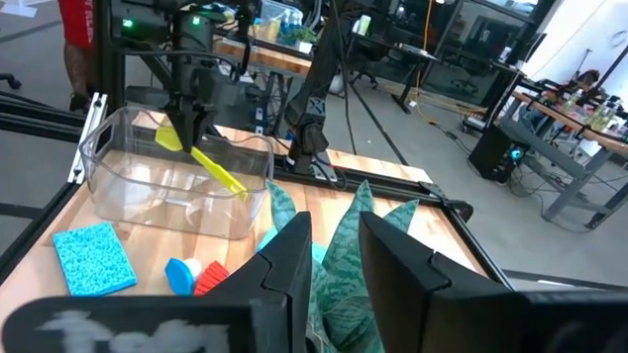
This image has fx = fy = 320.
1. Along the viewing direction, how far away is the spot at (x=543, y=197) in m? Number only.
3.4
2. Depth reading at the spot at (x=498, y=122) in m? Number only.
3.5
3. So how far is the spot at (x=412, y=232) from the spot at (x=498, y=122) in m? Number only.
3.4
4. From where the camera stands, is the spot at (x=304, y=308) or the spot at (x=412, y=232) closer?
spot at (x=304, y=308)
